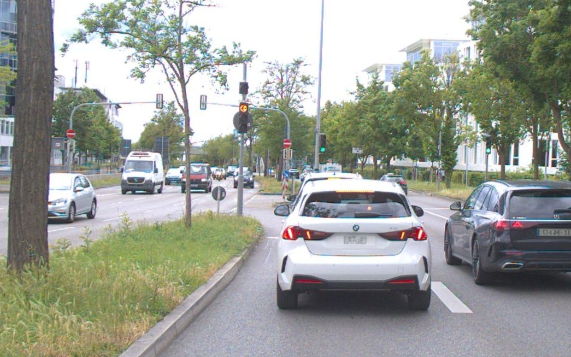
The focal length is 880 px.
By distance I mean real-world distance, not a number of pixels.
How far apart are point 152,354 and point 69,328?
68cm

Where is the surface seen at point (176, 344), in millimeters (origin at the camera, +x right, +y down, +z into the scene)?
(-982, 1433, 8128)

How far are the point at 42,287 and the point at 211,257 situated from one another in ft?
18.0

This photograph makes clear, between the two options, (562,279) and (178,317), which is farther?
(562,279)

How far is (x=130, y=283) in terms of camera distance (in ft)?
31.4

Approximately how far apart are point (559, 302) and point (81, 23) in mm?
12136

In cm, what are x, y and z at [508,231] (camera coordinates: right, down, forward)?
(290, 66, 1126)

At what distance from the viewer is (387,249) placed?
31.7ft

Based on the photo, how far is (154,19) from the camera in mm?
17740

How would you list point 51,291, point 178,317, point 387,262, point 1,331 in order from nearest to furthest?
point 1,331 → point 51,291 → point 178,317 → point 387,262

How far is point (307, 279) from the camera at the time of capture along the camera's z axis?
9727 mm

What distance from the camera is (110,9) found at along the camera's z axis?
64.3ft

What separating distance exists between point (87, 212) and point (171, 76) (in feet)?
35.8

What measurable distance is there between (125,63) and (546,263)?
1185 cm

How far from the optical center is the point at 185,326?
28.4 ft

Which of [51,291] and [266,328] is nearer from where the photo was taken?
[51,291]

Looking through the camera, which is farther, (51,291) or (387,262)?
(387,262)

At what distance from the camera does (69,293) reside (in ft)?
28.9

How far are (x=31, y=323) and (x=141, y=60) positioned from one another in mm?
13037

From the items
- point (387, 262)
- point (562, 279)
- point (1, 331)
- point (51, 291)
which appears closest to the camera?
point (1, 331)

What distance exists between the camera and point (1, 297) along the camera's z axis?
7.88m

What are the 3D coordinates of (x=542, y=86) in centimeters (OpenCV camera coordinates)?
(1034, -355, 3478)

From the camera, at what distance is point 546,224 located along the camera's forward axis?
11036mm
